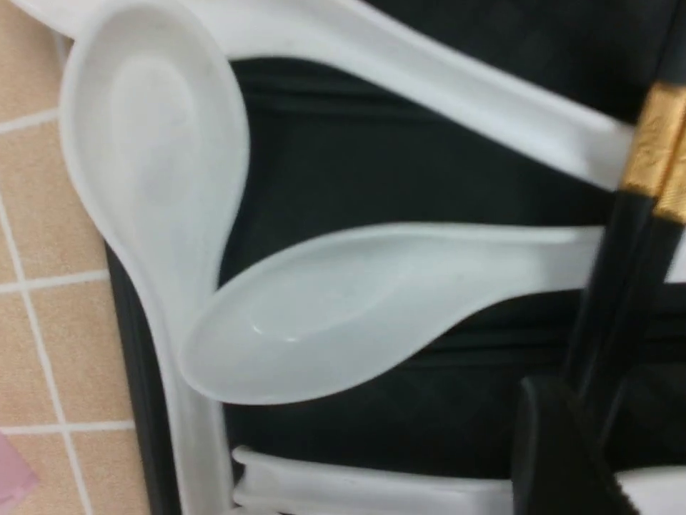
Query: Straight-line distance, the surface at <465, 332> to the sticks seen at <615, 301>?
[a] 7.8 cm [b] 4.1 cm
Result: b
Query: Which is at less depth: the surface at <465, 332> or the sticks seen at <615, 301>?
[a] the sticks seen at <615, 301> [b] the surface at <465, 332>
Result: a
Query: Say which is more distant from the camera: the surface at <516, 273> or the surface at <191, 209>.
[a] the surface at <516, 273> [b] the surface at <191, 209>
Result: b
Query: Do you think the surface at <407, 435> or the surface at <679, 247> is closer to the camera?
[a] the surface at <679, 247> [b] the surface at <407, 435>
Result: a
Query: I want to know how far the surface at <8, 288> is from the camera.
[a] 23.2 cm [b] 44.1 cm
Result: a
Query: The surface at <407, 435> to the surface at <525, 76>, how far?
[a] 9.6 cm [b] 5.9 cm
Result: a
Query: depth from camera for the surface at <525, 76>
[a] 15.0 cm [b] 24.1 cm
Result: a
